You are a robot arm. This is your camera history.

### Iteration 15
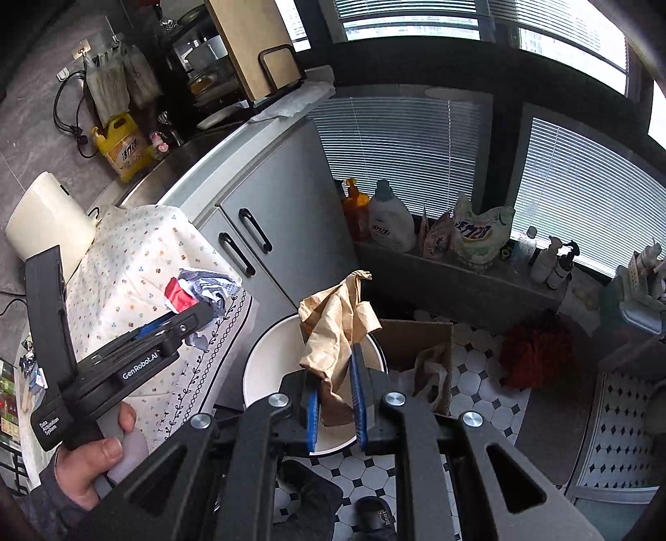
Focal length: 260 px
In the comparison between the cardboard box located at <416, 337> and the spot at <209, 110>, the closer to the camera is the spot at <209, 110>.
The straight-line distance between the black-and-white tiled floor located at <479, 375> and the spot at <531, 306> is 370 millimeters.
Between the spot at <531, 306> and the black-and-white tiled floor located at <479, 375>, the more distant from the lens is the black-and-white tiled floor located at <479, 375>.

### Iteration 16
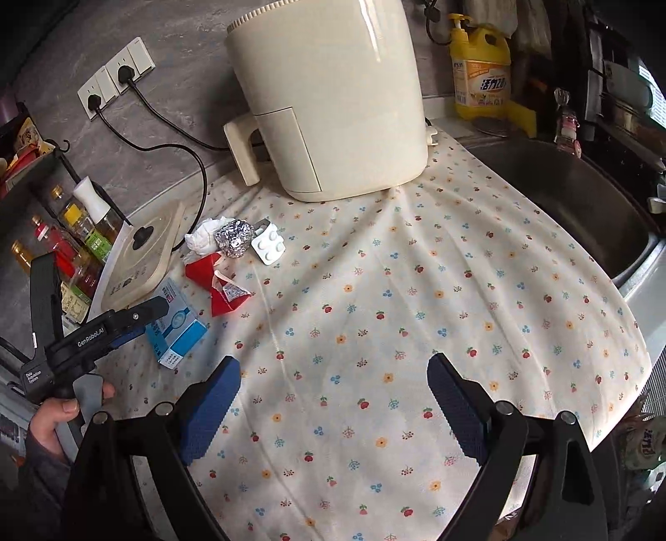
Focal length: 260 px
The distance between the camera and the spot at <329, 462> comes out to 146 millimeters.
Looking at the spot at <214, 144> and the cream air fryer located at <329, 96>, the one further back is the spot at <214, 144>.
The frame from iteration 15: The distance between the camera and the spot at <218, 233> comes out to 414 millimeters.
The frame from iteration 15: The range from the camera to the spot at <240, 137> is 412 millimeters.

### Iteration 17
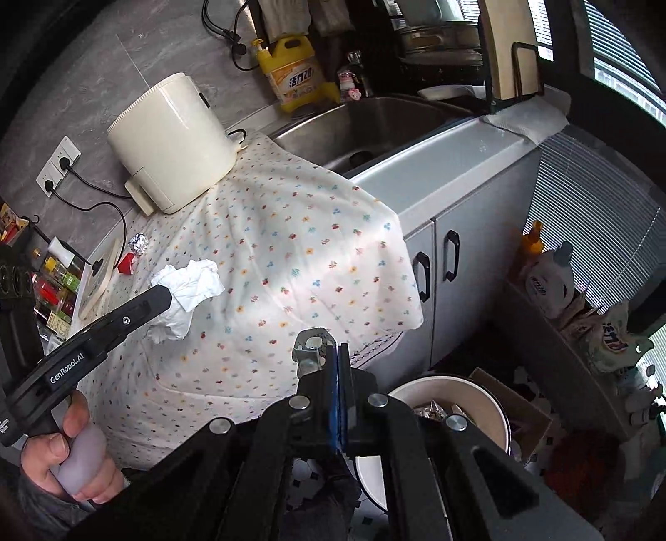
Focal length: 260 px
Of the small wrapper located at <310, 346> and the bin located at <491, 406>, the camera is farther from the bin.
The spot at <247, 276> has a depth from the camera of 263 millimeters.
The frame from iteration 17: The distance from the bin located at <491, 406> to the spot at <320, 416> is 367 millimeters.
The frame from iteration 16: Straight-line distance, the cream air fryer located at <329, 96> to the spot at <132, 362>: 382 millimeters.
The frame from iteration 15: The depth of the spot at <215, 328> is 434 millimeters.
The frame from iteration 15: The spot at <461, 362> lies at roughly 943 millimeters from the camera.
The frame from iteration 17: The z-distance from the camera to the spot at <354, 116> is 529 millimeters.
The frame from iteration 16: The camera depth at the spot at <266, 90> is 194 millimeters.
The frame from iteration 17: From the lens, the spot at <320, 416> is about 74 millimeters away.
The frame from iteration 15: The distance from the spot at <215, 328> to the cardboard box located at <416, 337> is 538 millimeters.
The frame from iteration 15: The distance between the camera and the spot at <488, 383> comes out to 861 millimeters.
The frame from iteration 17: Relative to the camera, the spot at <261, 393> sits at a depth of 324 millimeters.
